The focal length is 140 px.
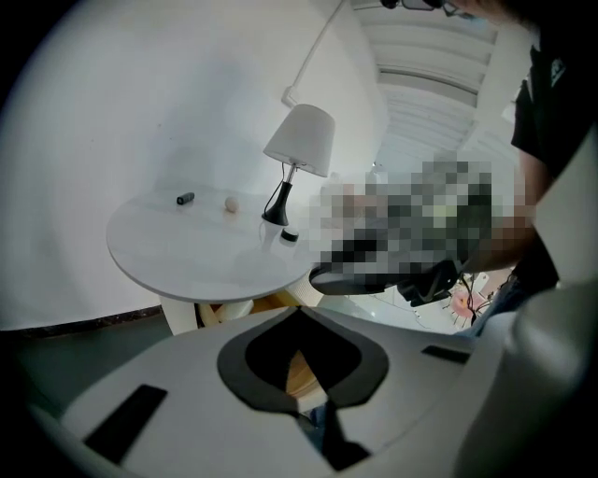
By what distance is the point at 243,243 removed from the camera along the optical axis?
0.289 metres

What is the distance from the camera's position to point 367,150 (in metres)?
1.657

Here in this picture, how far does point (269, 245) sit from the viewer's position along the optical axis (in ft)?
1.058

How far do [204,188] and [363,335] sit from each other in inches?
28.02

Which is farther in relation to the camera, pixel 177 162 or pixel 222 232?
pixel 177 162

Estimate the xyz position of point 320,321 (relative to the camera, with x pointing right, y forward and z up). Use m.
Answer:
(0.014, 0.081, -0.052)

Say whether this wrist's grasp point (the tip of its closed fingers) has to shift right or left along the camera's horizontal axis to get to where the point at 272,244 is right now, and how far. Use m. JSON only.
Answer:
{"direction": "left", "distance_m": 0.067}

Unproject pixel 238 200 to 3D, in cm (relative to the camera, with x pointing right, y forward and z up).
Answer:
(-24.6, 55.7, 16.3)

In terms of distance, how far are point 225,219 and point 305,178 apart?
83.5cm

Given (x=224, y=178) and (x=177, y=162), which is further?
(x=224, y=178)

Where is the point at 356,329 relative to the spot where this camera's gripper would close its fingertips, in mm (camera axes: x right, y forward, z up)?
(26, -40, 1)

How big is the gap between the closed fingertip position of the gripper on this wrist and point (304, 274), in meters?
0.155

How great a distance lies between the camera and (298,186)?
1.027 m

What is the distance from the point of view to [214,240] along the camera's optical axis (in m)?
0.257

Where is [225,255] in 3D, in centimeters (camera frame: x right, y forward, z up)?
(-12.6, 23.1, -2.9)

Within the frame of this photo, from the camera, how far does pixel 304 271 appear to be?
27.1 cm

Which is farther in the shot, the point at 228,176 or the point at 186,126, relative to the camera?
the point at 228,176

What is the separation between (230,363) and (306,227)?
1.709ft

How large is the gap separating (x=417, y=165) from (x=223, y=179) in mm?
4414

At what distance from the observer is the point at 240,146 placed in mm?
574

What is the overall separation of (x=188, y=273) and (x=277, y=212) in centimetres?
34.2

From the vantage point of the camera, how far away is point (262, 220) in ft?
1.454

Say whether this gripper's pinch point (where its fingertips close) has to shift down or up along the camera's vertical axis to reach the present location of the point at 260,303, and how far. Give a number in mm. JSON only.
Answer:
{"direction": "down", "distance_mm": 159}

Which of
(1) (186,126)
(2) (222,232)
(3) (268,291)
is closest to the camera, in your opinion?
(3) (268,291)

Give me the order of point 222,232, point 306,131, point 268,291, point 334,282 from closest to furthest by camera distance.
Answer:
point 334,282 → point 268,291 → point 222,232 → point 306,131

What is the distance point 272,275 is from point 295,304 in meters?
0.202

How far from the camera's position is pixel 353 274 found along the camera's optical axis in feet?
0.407
